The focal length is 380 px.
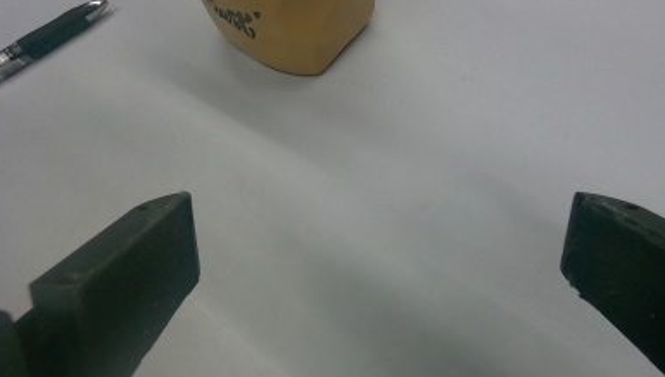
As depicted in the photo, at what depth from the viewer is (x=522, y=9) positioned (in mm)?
178

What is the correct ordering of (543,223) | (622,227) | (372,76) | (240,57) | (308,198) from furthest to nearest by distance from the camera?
(240,57)
(372,76)
(308,198)
(543,223)
(622,227)

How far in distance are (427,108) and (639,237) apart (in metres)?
0.107

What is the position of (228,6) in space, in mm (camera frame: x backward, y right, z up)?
(-155, -43, 76)

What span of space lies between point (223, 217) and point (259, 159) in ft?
0.096

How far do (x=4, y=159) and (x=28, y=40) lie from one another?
0.242 ft

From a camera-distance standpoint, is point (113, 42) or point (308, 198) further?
point (113, 42)

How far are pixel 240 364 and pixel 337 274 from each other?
1.79 inches

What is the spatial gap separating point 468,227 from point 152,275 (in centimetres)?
10.7

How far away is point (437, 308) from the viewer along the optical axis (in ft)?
0.421

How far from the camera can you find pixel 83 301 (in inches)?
2.27

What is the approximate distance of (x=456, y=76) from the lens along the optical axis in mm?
168

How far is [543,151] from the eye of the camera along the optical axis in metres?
0.145

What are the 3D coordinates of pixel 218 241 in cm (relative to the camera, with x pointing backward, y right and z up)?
(-15.4, -4.6, -2.1)

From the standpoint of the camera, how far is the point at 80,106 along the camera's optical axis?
0.661 ft

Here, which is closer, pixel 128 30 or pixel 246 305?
pixel 246 305

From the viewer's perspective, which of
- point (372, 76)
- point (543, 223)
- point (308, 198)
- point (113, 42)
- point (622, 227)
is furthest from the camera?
point (113, 42)

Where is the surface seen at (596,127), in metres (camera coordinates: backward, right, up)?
(-0.145, 0.106, 0.024)

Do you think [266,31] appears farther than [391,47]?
No

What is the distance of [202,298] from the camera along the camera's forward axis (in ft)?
0.475

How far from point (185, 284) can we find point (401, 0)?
0.175 metres

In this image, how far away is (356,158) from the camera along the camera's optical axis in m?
0.159

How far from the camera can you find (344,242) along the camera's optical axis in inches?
5.67
